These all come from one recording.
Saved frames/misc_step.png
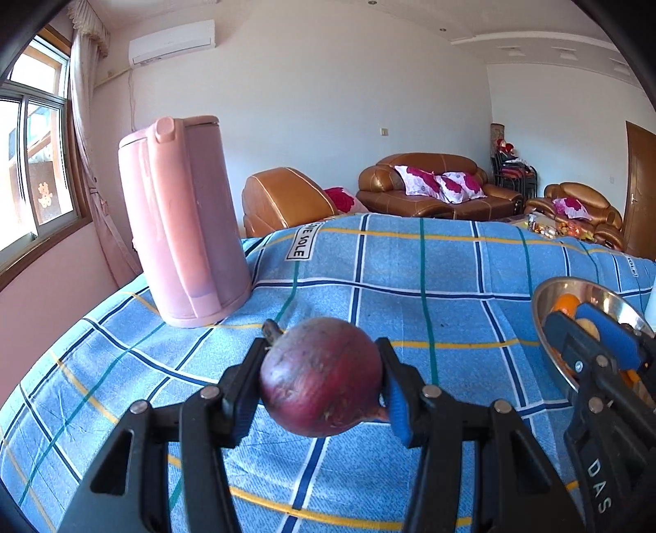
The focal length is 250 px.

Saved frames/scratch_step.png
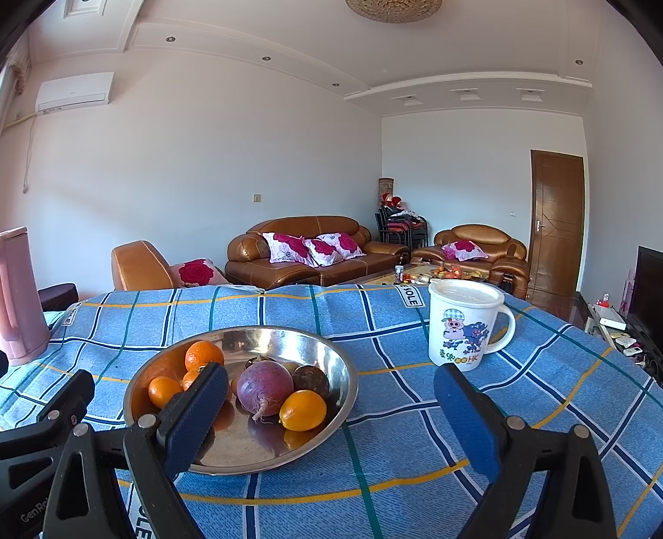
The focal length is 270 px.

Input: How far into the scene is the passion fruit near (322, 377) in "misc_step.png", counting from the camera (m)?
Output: About 0.079 m
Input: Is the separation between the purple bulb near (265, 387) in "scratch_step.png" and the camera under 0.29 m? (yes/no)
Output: Yes
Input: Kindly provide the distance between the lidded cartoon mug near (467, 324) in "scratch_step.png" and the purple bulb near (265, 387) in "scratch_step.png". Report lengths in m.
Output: About 0.222 m
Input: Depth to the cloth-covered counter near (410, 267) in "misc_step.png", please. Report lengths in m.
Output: About 0.293 m
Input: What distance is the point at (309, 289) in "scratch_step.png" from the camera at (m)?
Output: About 0.432 m
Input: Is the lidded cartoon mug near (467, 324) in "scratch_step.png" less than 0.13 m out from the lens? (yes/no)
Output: No
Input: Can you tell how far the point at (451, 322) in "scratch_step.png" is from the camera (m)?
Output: About 0.280 m
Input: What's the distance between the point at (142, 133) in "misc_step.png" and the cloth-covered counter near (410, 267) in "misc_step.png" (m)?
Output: About 0.331 m
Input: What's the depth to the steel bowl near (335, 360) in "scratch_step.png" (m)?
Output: About 0.270 m
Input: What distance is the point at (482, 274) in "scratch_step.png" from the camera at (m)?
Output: About 2.173 m
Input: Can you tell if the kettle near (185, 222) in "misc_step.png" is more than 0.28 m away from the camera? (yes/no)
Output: No
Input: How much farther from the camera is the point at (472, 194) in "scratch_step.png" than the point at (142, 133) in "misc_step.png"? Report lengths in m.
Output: 3.435 m
